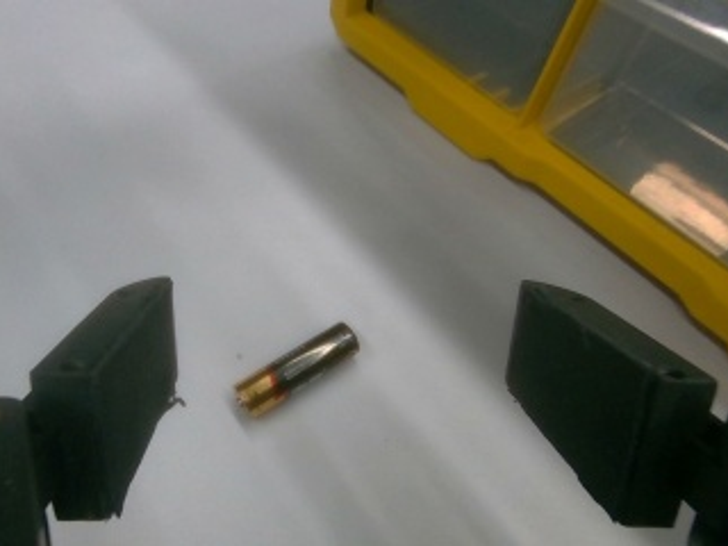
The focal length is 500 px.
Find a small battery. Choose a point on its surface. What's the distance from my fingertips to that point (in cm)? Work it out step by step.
Where the fingertips would meet: pixel (336, 302), depth ≈ 11.2 cm
Small battery: pixel (267, 387), depth ≈ 17.6 cm
Forward = object depth - fingertip depth = 17.6 - 11.2 = 6.4 cm
Right of the fingertips ≈ -1.9 cm
Down from the fingertips ≈ 3.4 cm
Total distance = sqrt(forward^2 + right^2 + down^2) = sqrt(6.4^2 + (-1.9)^2 + 3.4^2) = 7.5 cm
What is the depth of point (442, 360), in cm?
19.4
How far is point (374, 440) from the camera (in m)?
0.177
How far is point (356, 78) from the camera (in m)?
0.288
